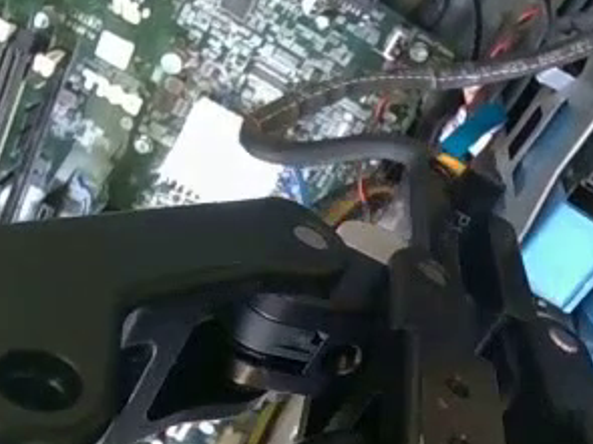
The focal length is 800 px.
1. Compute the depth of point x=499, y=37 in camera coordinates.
I'd say 11.4 in.
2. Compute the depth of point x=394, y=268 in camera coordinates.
I'd say 4.6 in.
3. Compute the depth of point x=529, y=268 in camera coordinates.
I'd say 8.1 in.
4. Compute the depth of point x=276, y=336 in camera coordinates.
I'd say 4.3 in.
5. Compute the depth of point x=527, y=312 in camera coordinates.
I'd say 5.0 in.
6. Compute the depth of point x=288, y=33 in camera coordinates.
I'd say 13.0 in.
